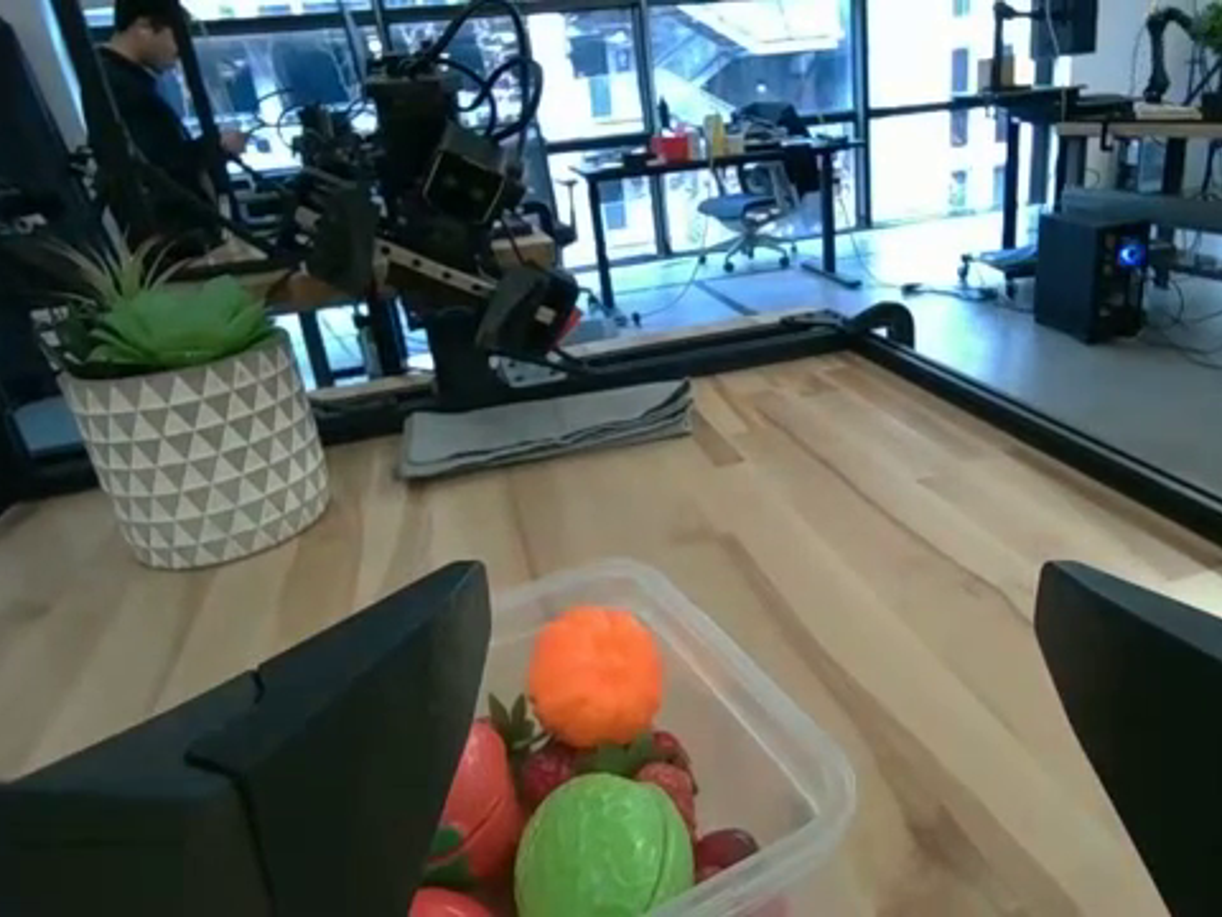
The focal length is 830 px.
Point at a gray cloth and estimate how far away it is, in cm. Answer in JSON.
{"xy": [454, 444], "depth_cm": 64.9}
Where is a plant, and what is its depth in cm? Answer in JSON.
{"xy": [138, 327], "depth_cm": 51.5}
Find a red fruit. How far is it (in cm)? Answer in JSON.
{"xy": [726, 839], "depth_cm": 27.2}
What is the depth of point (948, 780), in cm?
31.2
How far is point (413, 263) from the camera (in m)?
0.53
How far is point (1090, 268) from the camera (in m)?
3.50
